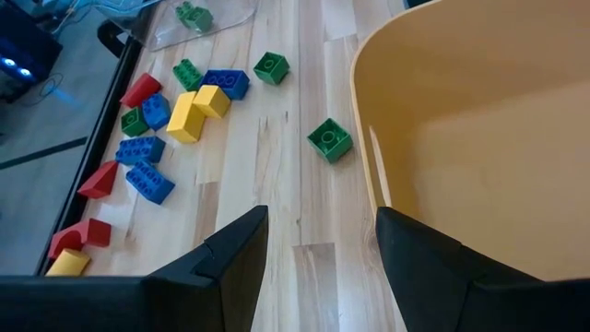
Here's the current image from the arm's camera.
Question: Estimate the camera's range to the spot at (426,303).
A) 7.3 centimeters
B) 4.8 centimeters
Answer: A)

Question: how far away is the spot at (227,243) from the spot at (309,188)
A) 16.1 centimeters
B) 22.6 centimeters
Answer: B)

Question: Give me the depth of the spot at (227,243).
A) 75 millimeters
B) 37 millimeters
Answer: A)

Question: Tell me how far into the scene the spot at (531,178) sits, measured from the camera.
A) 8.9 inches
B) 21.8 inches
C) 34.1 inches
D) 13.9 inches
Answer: A)

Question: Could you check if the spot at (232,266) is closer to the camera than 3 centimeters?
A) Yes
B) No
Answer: B)

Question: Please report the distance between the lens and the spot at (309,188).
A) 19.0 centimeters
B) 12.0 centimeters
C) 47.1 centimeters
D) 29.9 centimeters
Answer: D)

